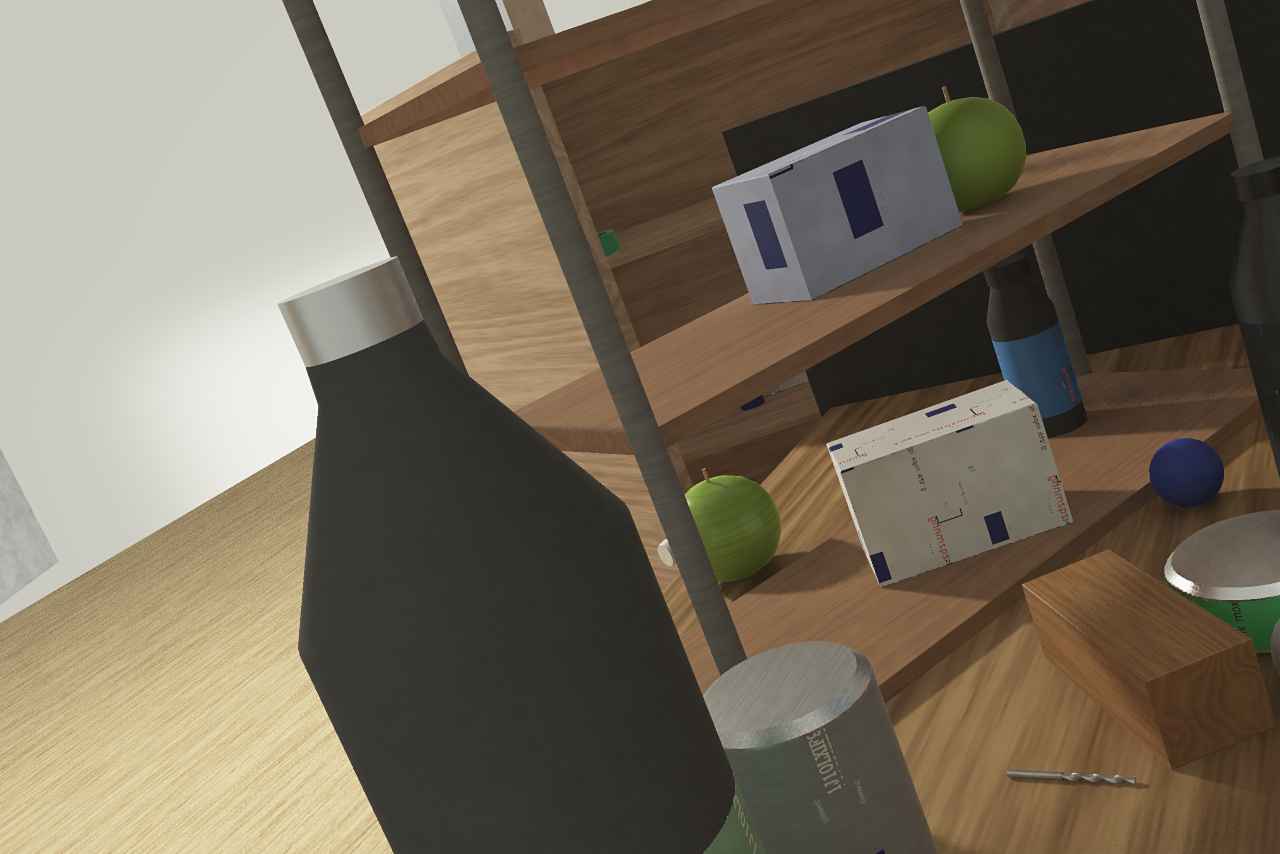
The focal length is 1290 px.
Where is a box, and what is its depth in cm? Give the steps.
Location: (950, 482)
Endpoints: (852, 515), (1050, 447)
Apparent size = √((1050 − 852)² + (515 − 447)²) = 209 px
Real size ≈ 12.0 cm
Distance = focal length × real size ÷ apparent size = 1290 × 12.0 ÷ 209 = 74.1 cm
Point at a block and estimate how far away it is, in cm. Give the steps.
Location: (1150, 657)
Endpoints: (1102, 707), (1194, 604)
Apparent size = √((1194 − 1102)² + (707 − 604)²) = 138 px
Real size ≈ 6.1 cm
Distance = focal length × real size ÷ apparent size = 1290 × 6.1 ÷ 138 = 57.0 cm
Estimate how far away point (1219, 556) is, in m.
0.603
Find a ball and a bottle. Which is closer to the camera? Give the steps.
Ball: at (1186, 472), depth ≈ 72.1 cm
Bottle: at (1032, 345), depth ≈ 87.8 cm
Comparison: 72.1 < 87.8
Closer: ball
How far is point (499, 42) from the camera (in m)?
0.531
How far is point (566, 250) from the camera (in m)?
0.552
